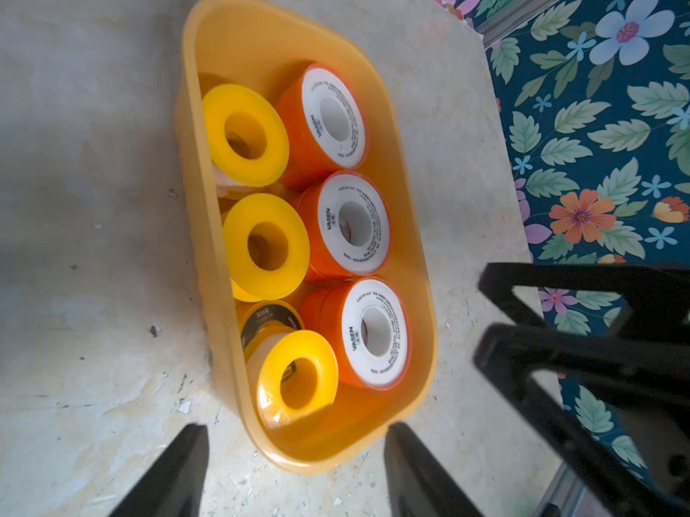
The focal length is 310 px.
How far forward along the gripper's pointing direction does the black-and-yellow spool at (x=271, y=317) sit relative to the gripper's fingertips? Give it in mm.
92mm.
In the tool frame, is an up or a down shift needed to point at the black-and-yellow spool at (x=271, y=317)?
Down.
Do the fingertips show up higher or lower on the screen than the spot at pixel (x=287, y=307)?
Lower.
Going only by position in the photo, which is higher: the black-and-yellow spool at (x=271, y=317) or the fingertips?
The black-and-yellow spool at (x=271, y=317).
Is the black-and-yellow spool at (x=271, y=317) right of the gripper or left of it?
Left.
